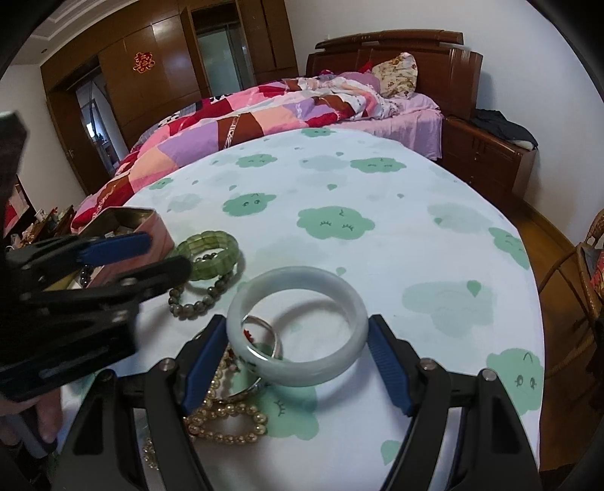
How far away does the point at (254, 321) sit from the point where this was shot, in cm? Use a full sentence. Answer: The point at (254, 321) is at a depth of 15.1 cm.
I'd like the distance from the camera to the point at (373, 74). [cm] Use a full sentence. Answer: From the viewpoint of this photo, the point at (373, 74) is 113.6 cm away.
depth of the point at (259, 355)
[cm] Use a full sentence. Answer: The photo places the point at (259, 355) at a depth of 9.0 cm.
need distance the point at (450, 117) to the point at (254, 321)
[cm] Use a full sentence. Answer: The point at (450, 117) and the point at (254, 321) sit about 147.7 cm from each other.
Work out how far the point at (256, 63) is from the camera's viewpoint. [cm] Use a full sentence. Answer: The estimated depth of the point at (256, 63) from the camera is 222.1 cm.
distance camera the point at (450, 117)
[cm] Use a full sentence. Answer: From the viewpoint of this photo, the point at (450, 117) is 92.2 cm away.
